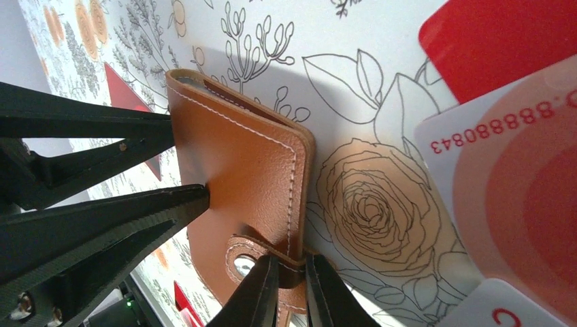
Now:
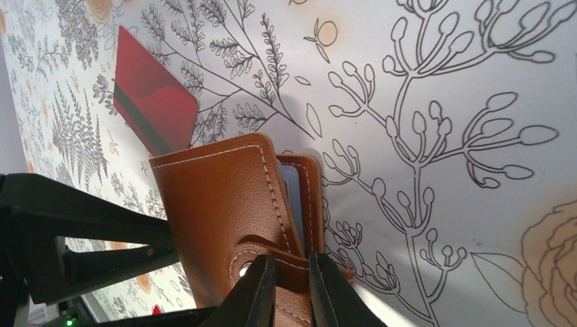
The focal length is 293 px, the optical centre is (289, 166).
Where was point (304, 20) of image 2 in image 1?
[187, 48]
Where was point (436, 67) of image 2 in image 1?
[250, 74]
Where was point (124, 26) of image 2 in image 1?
[107, 62]
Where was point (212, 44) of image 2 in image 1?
[151, 71]
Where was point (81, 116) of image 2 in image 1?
hidden
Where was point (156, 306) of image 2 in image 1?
[174, 281]
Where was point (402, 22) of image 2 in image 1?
[228, 44]
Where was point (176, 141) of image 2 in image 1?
hidden
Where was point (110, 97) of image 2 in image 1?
hidden
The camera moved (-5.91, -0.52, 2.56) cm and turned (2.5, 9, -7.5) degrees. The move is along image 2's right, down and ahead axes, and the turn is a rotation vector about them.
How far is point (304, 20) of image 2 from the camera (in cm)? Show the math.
Match in image 1: (187, 48)
Lens distortion: small
Corrected for the turn = (187, 48) rotated by (-2.5, -9, 7.5) degrees = (151, 40)
Shift in x = 151 - 304 = -153 px
Pixels from centre = 151 - 289 = -138 px
Depth = (focal length · move right - pixels from centre · move ahead) / shift = (293 · (-5.91) - (-138) · 2.56) / (-153) = (-1731.63 - (-353.28)) / (-153) = -1378.35 / (-153) = 9.0 cm
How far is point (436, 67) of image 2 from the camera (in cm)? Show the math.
Match in image 1: (250, 74)
Lens distortion: small
Corrected for the turn = (250, 74) rotated by (-2.5, -9, 7.5) degrees = (215, 78)
Shift in x = 215 - 436 = -221 px
Pixels from centre = 215 - 289 = -74 px
Depth = (focal length · move right - pixels from centre · move ahead) / shift = (293 · (-5.91) - (-74) · 2.56) / (-221) = (-1731.63 - (-189.44)) / (-221) = -1542.19 / (-221) = 7.0 cm
